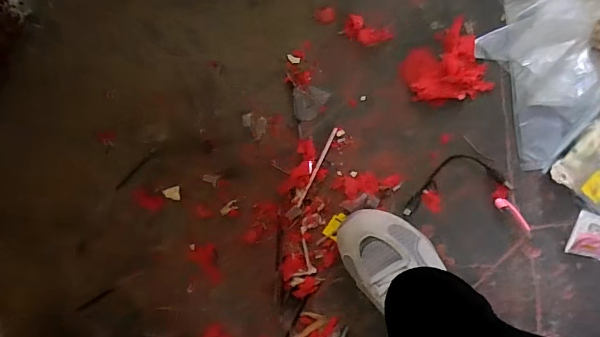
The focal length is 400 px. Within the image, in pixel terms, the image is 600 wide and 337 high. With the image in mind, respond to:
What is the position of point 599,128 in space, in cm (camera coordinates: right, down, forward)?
(34.0, -4.5, 45.9)

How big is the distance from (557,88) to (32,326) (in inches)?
32.29

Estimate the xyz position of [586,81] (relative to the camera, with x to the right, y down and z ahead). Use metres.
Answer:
(0.332, -0.101, 0.469)

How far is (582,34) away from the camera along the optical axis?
46.7cm

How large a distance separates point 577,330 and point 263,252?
417mm

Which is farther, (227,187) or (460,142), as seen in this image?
(227,187)

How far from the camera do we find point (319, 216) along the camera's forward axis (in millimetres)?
538

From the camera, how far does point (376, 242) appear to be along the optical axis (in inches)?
18.97

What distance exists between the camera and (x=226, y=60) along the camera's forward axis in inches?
22.08

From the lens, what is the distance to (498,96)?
49.5cm

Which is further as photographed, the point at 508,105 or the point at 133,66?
the point at 133,66

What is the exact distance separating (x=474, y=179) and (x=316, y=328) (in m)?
0.282

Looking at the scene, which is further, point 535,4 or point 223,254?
point 223,254

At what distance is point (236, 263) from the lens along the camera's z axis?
1.872 feet

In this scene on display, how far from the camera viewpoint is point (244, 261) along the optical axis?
0.566 m

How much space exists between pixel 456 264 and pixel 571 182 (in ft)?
0.537

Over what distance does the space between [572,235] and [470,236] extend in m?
0.116

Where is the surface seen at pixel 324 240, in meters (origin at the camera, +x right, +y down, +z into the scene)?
(0.033, 0.096, 0.538)

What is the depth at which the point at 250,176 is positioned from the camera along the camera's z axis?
55.8 cm

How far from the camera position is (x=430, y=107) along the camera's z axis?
0.511 m

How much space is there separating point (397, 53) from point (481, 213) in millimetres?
229
